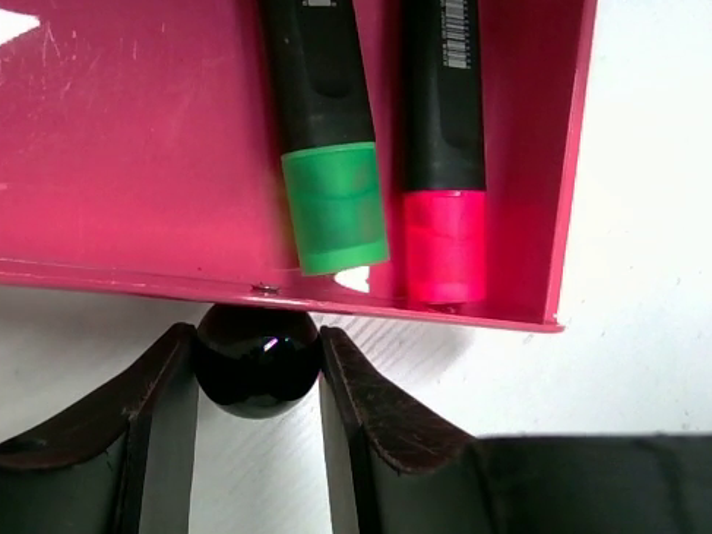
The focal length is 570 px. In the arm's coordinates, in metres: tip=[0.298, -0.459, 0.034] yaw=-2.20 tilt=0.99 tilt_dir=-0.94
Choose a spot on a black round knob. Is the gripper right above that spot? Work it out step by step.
Black round knob: at (258, 366)
Spot straight below the gripper: (263, 336)
Offset right in the image ≈ -0.010 m
Offset up in the image ≈ -0.005 m
Image right, in the arm's axes = (cos(yaw), sin(yaw)) = (cos(-2.20), sin(-2.20)) = (-0.589, -0.808)
Image up, in the arm's axes = (-sin(yaw), cos(yaw)) = (0.808, -0.589)
Move = offset right × image right + offset up × image up = -0.010 × (-0.589, -0.808) + (-0.005) × (0.808, -0.589) = (0.002, 0.011) m
Goal = tip + move = (0.298, -0.459) + (0.002, 0.011) = (0.300, -0.448) m
Distance to move = √(0.002² + 0.011²) = 0.011 m
Lined up (within 0.02 m)? 0.011 < 0.02, so yes
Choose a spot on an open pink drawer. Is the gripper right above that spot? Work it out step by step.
Open pink drawer: at (107, 106)
Spot straight below the gripper: (263, 336)
Offset right in the image ≈ -0.038 m
Offset up in the image ≈ 0.058 m
Image right, in the arm's axes = (cos(yaw), sin(yaw)) = (cos(-2.20), sin(-2.20)) = (-0.589, -0.808)
Image up, in the arm's axes = (-sin(yaw), cos(yaw)) = (0.808, -0.589)
Move = offset right × image right + offset up × image up = -0.038 × (-0.589, -0.808) + 0.058 × (0.808, -0.589) = (0.069, -0.003) m
Goal = tip + move = (0.298, -0.459) + (0.069, -0.003) = (0.367, -0.462) m
Distance to move = √(0.069² + (-0.003)²) = 0.069 m
Lined up (within 0.02 m)? 0.069 ≥ 0.02, so no
